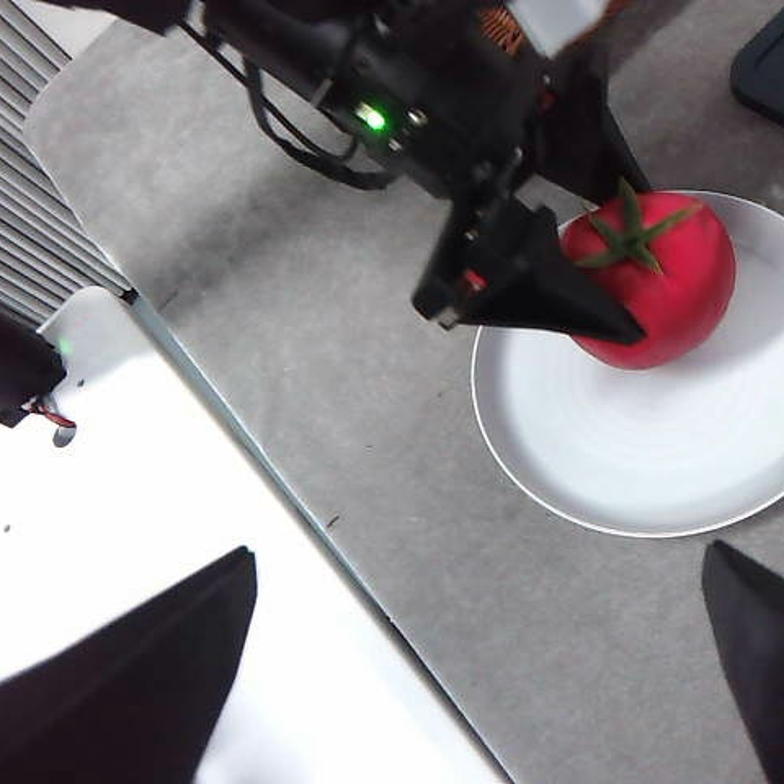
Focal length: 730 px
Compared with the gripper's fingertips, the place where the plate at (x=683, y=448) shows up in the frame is higher.
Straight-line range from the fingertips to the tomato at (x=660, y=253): 22.2 centimetres.
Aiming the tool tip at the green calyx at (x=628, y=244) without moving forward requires 6.2 centimetres right and 1.7 centimetres up.
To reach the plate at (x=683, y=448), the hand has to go right.
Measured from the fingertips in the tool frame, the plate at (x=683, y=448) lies 9.6 centimetres right, 8.1 centimetres down and 21.3 centimetres forward.
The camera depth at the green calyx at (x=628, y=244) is 31.3 centimetres.
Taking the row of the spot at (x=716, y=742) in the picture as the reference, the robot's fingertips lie above it.
